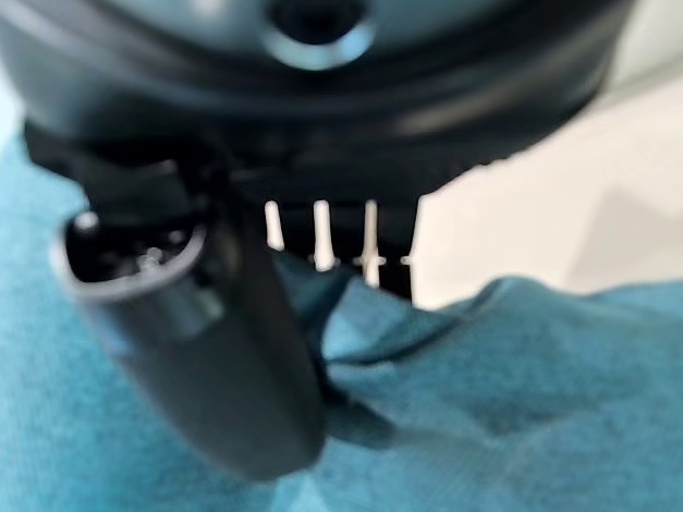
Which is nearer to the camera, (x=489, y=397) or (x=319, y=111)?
(x=319, y=111)

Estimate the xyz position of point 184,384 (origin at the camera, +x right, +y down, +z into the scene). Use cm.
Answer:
(-3.5, 2.8, 7.2)

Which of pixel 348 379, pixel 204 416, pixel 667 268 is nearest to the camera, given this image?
pixel 204 416

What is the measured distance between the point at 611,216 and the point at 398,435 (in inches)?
13.39

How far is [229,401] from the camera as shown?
78 mm

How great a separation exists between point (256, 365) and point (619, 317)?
0.415 feet

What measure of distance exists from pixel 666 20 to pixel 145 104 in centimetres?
38.5

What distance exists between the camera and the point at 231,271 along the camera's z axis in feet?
0.21

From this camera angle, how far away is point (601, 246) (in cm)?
32.5

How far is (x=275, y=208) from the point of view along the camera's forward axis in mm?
108

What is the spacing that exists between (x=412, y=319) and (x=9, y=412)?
0.12m

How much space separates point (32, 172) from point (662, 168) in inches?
17.19

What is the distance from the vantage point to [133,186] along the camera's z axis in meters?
0.06

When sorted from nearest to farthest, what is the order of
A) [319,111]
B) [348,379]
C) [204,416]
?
1. [319,111]
2. [204,416]
3. [348,379]

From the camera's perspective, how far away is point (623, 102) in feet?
1.06

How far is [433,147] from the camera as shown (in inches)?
2.48

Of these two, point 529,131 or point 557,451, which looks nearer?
point 529,131

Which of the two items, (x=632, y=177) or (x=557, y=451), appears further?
(x=632, y=177)

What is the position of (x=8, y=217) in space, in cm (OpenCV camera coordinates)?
(-11.0, -1.3, 10.8)

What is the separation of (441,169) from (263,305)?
0.05 metres

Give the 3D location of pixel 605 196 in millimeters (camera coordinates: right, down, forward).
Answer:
(266, -60, 334)

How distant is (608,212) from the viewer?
0.33 m

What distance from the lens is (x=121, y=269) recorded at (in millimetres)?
64
